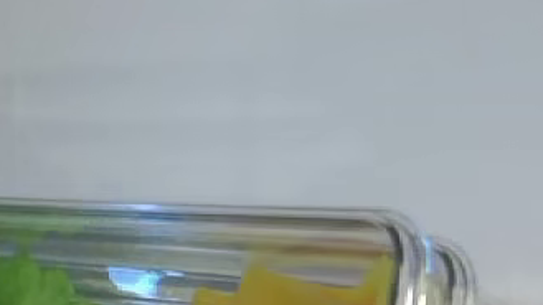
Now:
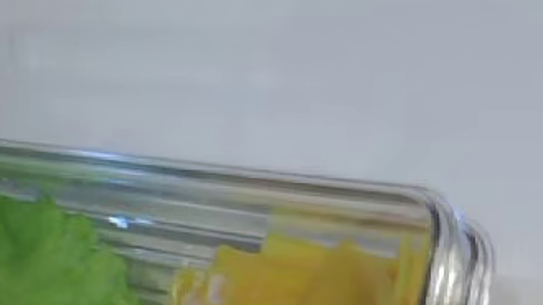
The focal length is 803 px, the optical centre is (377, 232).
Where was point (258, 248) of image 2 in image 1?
[235, 286]
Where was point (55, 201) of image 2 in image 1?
[31, 256]
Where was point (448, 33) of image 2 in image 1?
[422, 48]
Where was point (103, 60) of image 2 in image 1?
[81, 107]
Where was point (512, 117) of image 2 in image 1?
[494, 129]
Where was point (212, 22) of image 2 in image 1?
[185, 59]
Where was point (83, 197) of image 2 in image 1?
[59, 248]
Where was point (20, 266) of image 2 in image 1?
out of view
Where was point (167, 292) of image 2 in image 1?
out of view
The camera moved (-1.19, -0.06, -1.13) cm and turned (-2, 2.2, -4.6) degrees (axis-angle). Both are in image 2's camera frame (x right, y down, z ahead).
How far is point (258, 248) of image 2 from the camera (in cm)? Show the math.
Same point in image 1: (235, 286)
Lens distortion: small
With the camera's turn undone = (235, 286) rotated by (2, -2.2, 4.6) degrees = (200, 245)
Parallax in x = 200 - 258 = -58 px
Pixels from centre = 200 - 377 = -177 px
Depth = (focal length * move right - pixels from centre * move ahead) / parallax = (803 * (-1.19) - (-177) * (-1.13)) / (-58) = (-955.57 - 200.01) / (-58) = -1155.58 / (-58) = 19.9 cm
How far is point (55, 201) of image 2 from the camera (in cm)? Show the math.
Same point in image 1: (31, 256)
Lens distortion: small
With the camera's turn undone = (31, 256) rotated by (2, -2.2, 4.6) degrees = (-6, 199)
Parallax in x = -6 - 55 = -61 px
Pixels from centre = -6 - 377 = -383 px
Depth = (focal length * move right - pixels from centre * move ahead) / parallax = (803 * (-1.19) - (-383) * (-1.13)) / (-61) = (-955.57 - 432.79) / (-61) = -1388.36 / (-61) = 22.8 cm
